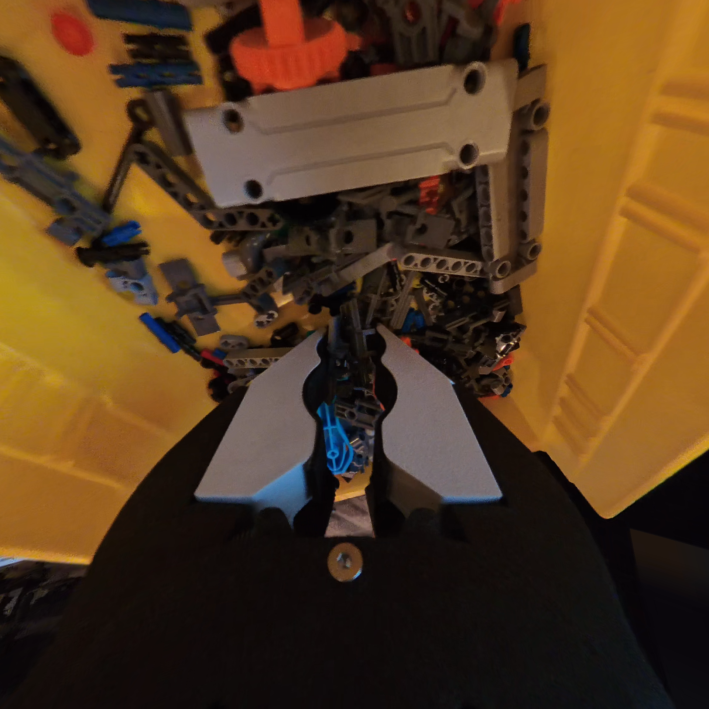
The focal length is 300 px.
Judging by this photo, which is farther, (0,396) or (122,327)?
(122,327)

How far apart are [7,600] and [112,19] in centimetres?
392.0

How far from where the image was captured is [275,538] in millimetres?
54

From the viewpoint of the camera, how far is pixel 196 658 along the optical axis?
0.041 meters

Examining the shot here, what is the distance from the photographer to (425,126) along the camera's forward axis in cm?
8.4

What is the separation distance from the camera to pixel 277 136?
0.261 feet

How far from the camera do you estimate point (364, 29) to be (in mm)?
84

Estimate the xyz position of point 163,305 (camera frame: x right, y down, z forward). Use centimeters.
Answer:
(-9.4, -2.4, 14.7)

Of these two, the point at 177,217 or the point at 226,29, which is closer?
the point at 226,29

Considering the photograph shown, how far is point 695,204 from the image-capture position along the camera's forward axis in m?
0.069

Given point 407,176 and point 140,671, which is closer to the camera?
point 140,671

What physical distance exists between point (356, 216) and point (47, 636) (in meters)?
3.101

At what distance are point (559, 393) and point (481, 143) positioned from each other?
136mm

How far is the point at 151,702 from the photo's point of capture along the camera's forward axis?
3.7cm

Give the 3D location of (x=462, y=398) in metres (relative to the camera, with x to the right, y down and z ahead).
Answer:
(0.033, 0.013, 0.090)

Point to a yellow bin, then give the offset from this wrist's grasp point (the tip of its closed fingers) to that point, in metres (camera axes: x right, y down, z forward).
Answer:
(613,268), offset (0.086, -0.014, -0.054)

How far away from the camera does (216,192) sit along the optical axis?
86 millimetres

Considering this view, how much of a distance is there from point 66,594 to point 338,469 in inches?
127.85
